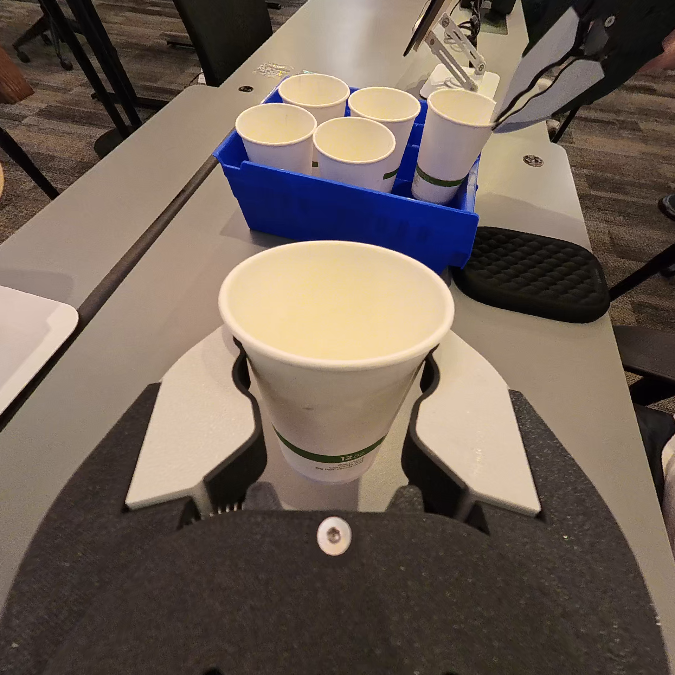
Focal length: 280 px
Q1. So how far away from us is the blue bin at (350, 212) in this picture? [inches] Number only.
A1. 12.2

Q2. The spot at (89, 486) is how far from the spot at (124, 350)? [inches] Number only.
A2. 11.5

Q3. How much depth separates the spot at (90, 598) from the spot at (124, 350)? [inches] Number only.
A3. 9.9

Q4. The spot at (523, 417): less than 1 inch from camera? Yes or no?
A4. No.

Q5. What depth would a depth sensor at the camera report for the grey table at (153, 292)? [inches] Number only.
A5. 13.1

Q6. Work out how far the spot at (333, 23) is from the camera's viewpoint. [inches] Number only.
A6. 35.9

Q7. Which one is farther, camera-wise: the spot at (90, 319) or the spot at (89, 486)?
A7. spot at (90, 319)

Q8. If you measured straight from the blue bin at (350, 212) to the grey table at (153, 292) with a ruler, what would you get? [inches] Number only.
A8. 9.7

